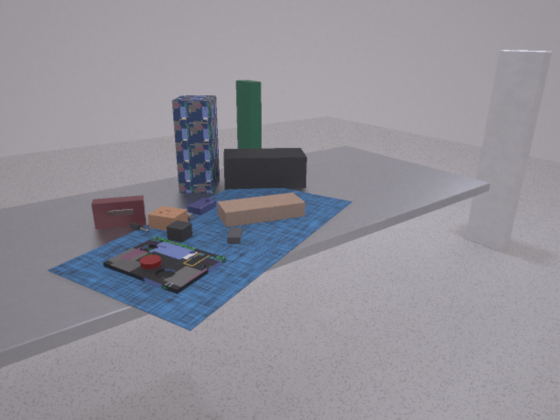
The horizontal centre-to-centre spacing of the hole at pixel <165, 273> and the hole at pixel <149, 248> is 113 mm.
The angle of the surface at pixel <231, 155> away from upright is 88 degrees.
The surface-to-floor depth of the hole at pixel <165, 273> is 4 mm.
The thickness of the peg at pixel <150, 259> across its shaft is 37 mm.
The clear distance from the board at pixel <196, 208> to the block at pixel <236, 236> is 135 mm.
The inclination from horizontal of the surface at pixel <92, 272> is 0 degrees.
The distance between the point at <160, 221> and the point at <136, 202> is 74 mm.
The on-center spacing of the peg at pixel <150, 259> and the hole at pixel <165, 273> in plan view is 49 mm.
